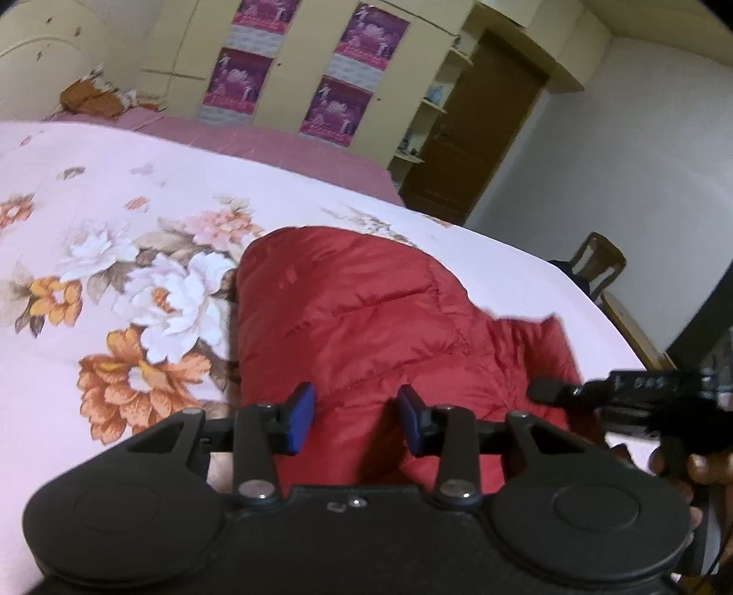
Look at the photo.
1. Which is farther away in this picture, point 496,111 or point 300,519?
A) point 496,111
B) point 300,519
A) point 496,111
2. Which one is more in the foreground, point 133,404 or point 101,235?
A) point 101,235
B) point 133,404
B) point 133,404
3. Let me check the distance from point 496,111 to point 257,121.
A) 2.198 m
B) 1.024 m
A) 2.198 m
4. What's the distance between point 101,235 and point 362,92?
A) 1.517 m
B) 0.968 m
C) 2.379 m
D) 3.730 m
C) 2.379 m
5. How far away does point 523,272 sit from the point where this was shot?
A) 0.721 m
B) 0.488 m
A) 0.721 m
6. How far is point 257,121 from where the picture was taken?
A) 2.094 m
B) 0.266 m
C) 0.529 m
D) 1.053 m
A) 2.094 m
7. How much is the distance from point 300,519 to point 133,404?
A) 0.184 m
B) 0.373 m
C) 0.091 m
A) 0.184 m
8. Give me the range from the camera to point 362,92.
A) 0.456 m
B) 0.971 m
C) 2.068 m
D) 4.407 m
C) 2.068 m
